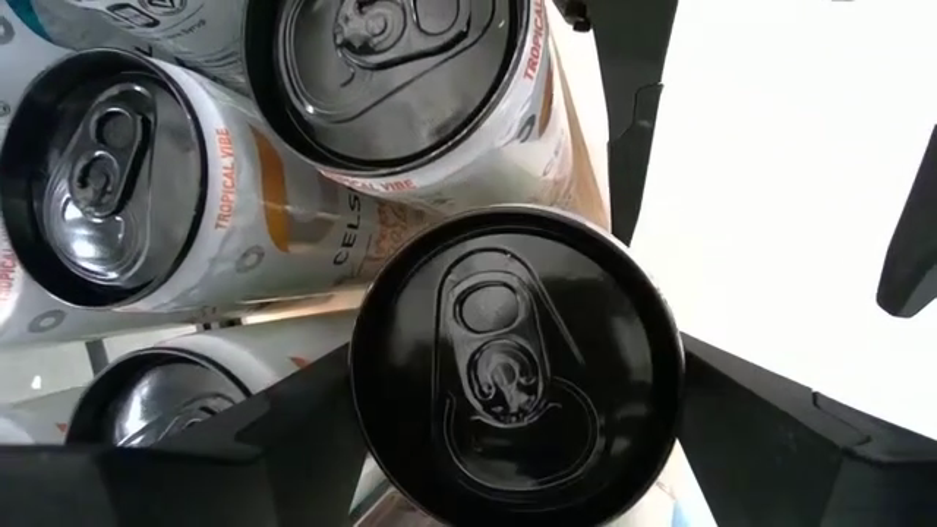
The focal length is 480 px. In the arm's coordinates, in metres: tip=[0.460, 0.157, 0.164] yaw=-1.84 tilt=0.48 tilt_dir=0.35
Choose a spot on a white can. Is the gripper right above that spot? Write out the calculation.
White can: at (516, 365)
Spot straight below the gripper: (516, 350)
Gap right in the picture ≈ 0.006 m
Gap up in the picture ≈ 0.001 m
Picture right, in the arm's axes = (cos(yaw), sin(yaw)) = (cos(-1.84), sin(-1.84)) = (-0.266, -0.964)
Picture up, in the arm's axes = (-sin(yaw), cos(yaw)) = (0.964, -0.266)
Move = gap right × picture right + gap up × picture up = 0.006 × (-0.266, -0.964) + 0.001 × (0.964, -0.266) = (-0.001, -0.006) m
Goal = tip + move = (0.460, 0.157) + (-0.001, -0.006) = (0.459, 0.151) m
Length of the move = √((-0.001)² + (-0.006)²) = 0.006 m
Lined up (within 0.02 m)? 0.006 < 0.02, so yes
